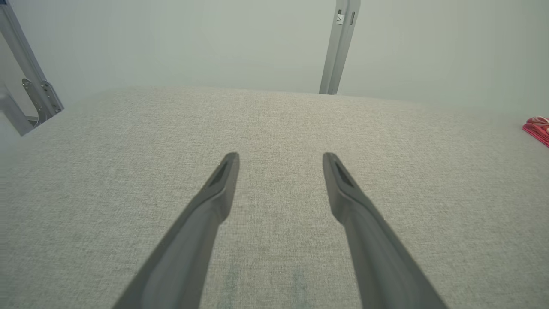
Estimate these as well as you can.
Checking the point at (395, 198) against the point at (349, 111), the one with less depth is the point at (395, 198).
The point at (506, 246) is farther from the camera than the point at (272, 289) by 32 mm.
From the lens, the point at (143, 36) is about 631 mm away.
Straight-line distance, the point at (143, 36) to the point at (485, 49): 1120 mm.
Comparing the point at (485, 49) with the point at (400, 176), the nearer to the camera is the point at (400, 176).
